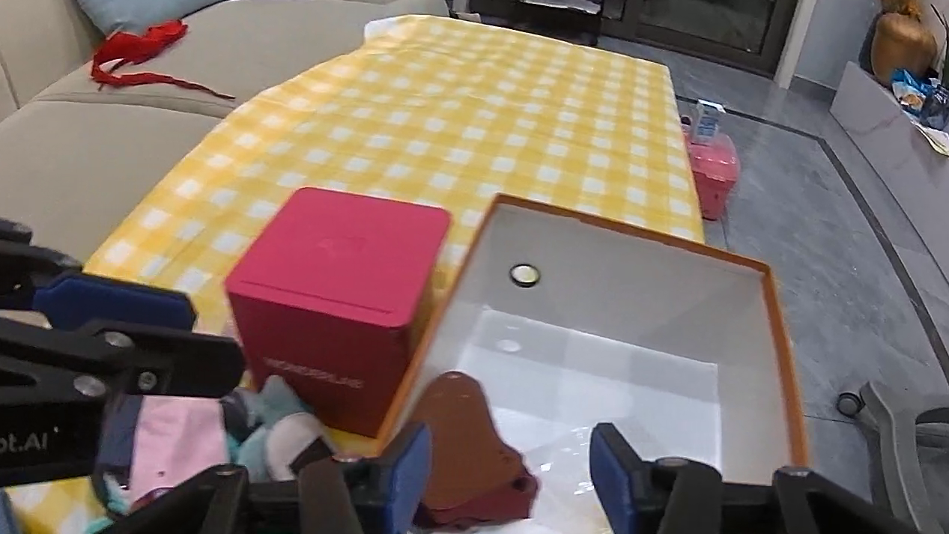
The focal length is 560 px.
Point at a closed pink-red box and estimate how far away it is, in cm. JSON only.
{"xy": [341, 292], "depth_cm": 29.8}
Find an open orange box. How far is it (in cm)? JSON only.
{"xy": [783, 322], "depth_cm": 32.9}
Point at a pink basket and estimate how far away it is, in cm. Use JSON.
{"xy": [716, 172], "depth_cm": 128.7}
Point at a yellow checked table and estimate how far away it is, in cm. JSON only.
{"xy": [484, 112], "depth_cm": 74.4}
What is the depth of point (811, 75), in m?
2.411
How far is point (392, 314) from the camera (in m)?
0.290
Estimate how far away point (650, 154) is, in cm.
72.0
